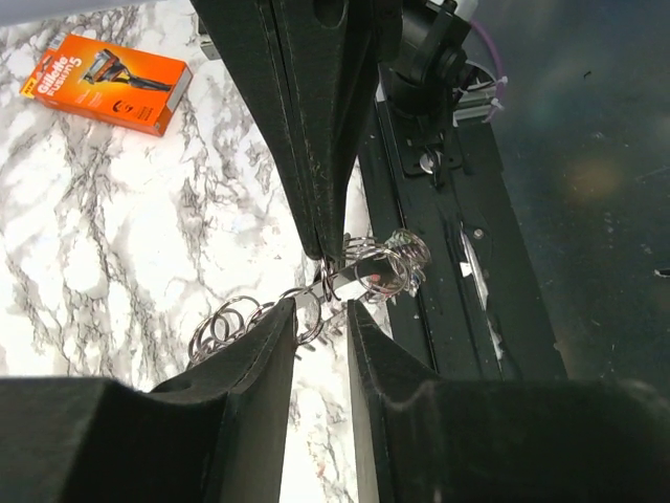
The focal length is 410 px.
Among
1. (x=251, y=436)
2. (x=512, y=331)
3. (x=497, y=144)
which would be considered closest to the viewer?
(x=251, y=436)

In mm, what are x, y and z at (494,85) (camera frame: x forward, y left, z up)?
(501, -193, 211)

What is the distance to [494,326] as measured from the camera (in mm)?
420

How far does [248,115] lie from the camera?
515mm

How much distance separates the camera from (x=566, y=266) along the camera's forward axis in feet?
1.427

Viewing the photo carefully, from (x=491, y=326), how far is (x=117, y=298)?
0.405m

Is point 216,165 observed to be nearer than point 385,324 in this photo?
No

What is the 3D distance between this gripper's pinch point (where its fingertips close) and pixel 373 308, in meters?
0.289

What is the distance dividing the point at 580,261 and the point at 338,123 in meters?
0.406

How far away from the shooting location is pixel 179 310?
0.445 metres

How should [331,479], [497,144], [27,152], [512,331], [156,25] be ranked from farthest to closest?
[156,25] > [27,152] > [497,144] > [512,331] > [331,479]

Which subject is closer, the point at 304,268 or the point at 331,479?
the point at 331,479

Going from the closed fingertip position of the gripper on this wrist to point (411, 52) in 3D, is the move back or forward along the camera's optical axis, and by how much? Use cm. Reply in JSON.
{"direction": "forward", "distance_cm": 23.0}

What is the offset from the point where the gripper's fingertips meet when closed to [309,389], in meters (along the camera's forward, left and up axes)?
(0.264, 0.022, -0.115)

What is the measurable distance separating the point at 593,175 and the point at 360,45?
435mm

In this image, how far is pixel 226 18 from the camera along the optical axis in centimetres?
10.6

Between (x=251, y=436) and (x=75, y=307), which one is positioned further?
(x=75, y=307)

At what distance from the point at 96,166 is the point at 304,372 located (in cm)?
36.2

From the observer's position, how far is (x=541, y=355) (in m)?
0.409

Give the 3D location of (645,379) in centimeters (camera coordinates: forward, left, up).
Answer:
(39.7, -30.1, -12.1)

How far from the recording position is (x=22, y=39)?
22.61 inches

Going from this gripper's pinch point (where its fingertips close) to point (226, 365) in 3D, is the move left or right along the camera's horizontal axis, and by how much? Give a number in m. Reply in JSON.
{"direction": "left", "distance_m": 0.017}

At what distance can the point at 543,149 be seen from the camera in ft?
1.566

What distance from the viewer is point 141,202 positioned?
0.487 metres

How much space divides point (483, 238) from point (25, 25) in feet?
2.279

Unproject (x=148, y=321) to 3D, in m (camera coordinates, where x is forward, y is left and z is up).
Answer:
(0.443, 0.206, -0.070)

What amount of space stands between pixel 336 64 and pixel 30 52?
2.188 ft
